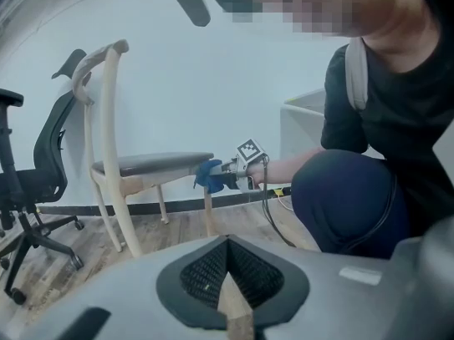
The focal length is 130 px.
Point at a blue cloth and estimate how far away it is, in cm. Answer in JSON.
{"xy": [213, 184], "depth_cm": 42.4}
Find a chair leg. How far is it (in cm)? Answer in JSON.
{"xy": [165, 219], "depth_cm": 71.0}
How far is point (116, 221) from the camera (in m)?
0.682
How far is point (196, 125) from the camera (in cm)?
77.0
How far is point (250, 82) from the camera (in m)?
0.786
